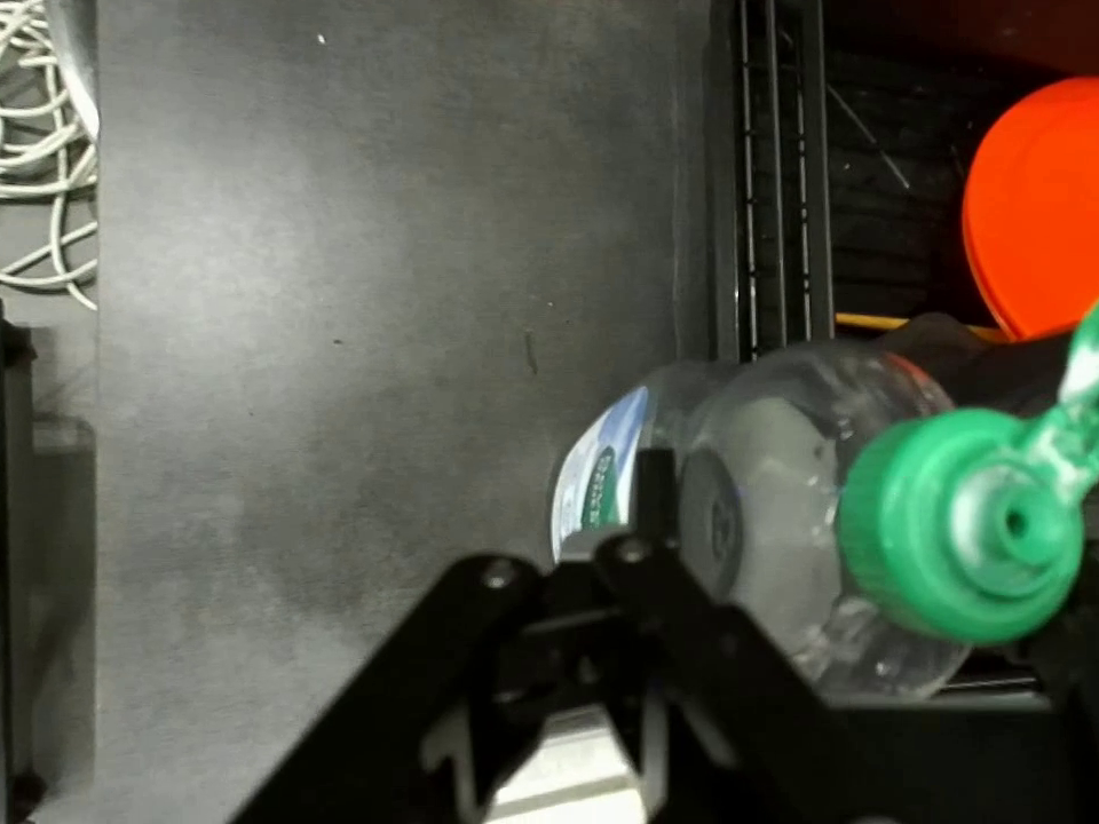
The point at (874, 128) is 0.025m above the table.
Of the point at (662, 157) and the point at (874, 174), the point at (662, 157) is lower.
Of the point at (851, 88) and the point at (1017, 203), the point at (1017, 203) is higher.
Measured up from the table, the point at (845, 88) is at 0.025m.
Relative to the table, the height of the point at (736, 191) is 0.044m.
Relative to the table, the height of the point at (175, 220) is 0.000m.
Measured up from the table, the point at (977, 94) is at 0.033m.
